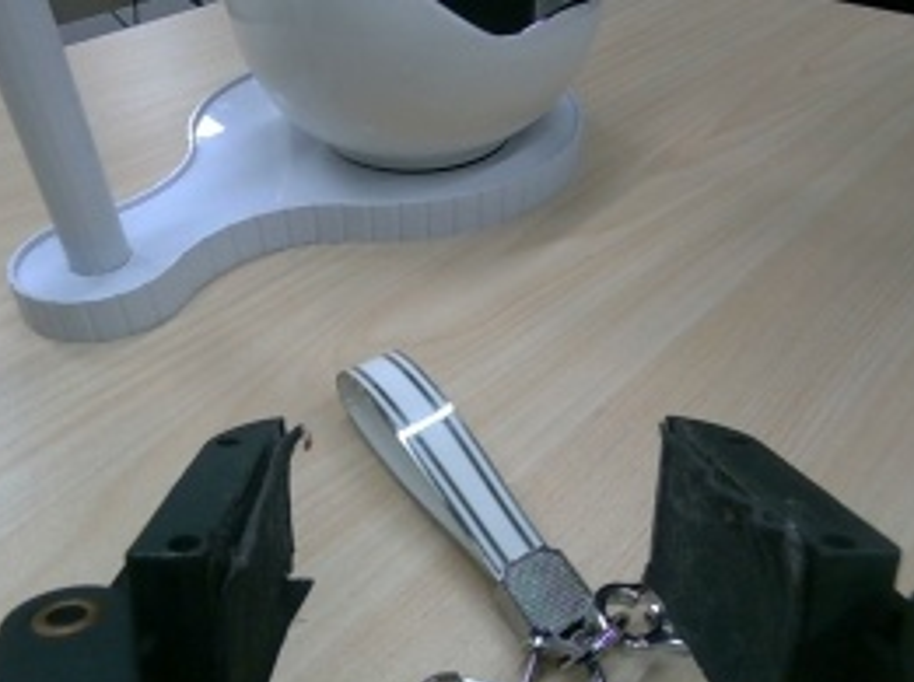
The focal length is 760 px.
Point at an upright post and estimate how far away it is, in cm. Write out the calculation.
Pixel: (47, 141)
Edges: (22, 141), (85, 120)
Size in pixels = √((85 − 22)² + (141 − 120)²) = 66 px
Actual size ≈ 1.9 cm
Depth = focal length × actual size ÷ size in pixels = 760 × 1.9 ÷ 66 = 21.9 cm
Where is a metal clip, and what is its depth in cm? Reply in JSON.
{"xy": [551, 599], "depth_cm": 16.0}
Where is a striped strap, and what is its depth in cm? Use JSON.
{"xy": [442, 463], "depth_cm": 18.0}
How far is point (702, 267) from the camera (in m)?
0.266
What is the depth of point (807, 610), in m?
0.072
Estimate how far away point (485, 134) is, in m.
0.269
